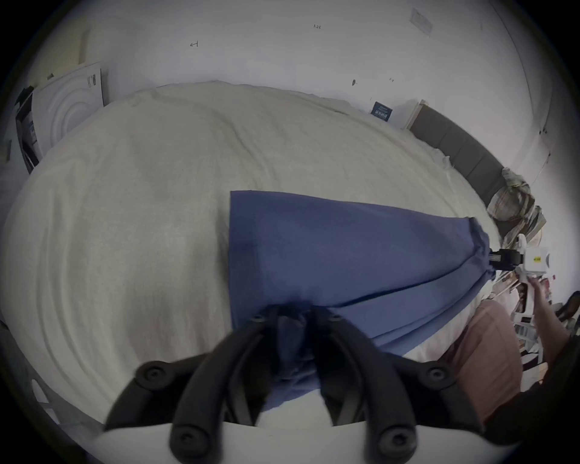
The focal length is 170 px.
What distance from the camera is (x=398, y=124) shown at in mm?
1032

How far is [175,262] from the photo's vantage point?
11.6cm

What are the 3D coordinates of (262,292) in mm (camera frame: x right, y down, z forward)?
(-19, 40, 111)

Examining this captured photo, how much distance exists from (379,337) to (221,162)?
0.808ft

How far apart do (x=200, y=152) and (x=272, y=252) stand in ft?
0.570

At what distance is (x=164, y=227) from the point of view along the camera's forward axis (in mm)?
128

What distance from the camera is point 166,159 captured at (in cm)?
17.2

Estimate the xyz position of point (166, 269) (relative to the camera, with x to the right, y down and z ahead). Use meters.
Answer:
(-0.097, 0.029, 0.111)

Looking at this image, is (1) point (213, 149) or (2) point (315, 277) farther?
(1) point (213, 149)

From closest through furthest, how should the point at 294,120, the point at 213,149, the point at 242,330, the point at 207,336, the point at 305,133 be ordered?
the point at 242,330 < the point at 207,336 < the point at 213,149 < the point at 305,133 < the point at 294,120

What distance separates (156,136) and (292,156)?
0.229m

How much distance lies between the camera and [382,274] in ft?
0.460

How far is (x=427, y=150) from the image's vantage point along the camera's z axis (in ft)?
2.294

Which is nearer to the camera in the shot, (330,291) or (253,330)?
(253,330)

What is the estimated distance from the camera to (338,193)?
0.211 m

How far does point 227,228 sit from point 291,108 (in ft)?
1.408

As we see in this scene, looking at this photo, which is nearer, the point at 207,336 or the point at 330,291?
the point at 207,336

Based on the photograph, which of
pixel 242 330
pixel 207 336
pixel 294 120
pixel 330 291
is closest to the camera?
pixel 242 330

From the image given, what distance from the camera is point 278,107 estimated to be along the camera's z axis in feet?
1.231

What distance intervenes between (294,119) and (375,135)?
291 mm

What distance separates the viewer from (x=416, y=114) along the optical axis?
0.879 m

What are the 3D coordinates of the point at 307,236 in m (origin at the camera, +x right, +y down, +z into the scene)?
(0.014, 0.003, 0.135)

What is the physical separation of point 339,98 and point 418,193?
0.960 metres
